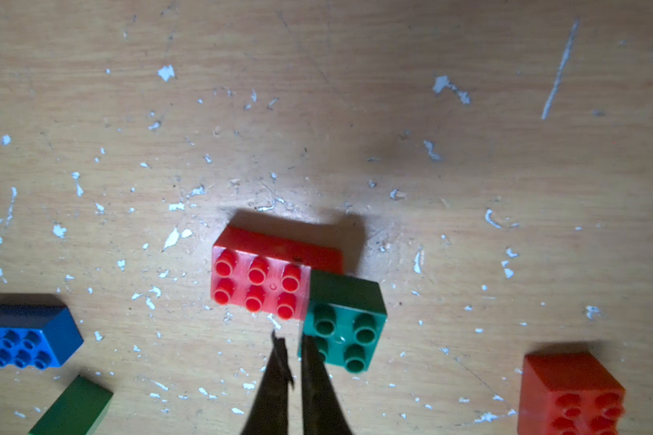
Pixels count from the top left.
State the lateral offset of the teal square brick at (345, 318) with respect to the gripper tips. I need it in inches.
0.8 inches right
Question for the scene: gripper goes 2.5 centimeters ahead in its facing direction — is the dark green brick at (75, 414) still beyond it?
yes
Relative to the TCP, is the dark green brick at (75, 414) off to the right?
no
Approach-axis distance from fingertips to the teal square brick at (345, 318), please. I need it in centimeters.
1.0 centimeters
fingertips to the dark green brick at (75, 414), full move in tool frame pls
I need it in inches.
6.1 inches left, 5.0 inches down, 1.7 inches forward
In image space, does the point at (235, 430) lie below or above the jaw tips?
below
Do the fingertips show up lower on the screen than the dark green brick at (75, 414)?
no
